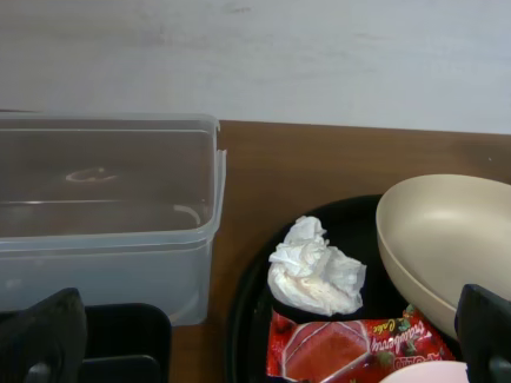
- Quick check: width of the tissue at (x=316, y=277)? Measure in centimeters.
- 7.6 centimeters
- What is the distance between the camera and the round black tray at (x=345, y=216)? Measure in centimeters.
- 40.8 centimeters
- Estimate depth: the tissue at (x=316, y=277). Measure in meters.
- 0.296 meters
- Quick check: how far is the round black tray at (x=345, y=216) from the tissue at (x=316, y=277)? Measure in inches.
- 4.9 inches
